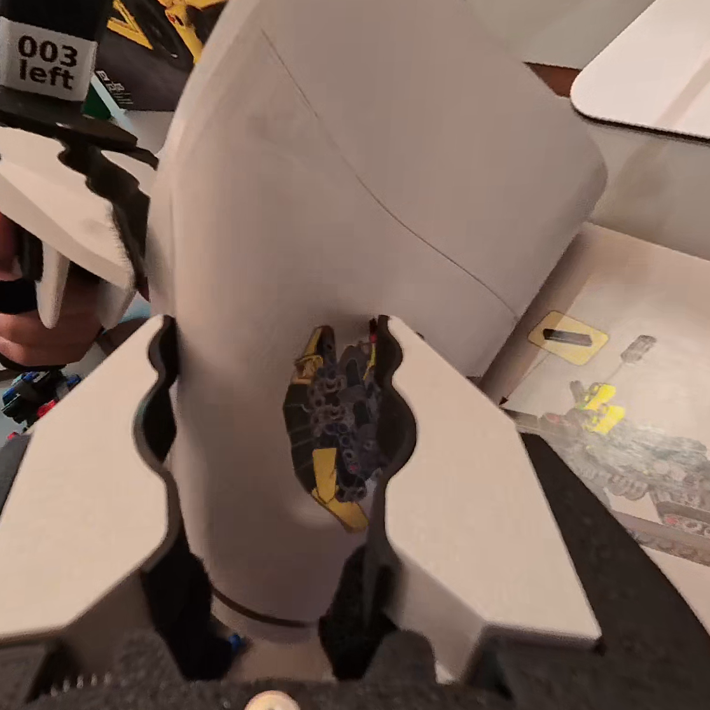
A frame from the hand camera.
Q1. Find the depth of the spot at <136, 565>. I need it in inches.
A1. It's about 2.5 in away.

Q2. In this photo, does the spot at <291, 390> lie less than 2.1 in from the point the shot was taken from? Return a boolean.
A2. false

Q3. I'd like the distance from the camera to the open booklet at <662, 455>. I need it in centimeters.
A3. Close to 17.5 cm.

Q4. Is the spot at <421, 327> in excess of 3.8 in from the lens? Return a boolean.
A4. true

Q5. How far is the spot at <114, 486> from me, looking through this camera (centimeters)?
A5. Roughly 7.5 cm.

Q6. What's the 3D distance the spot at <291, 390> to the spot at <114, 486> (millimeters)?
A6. It comes to 63 mm.

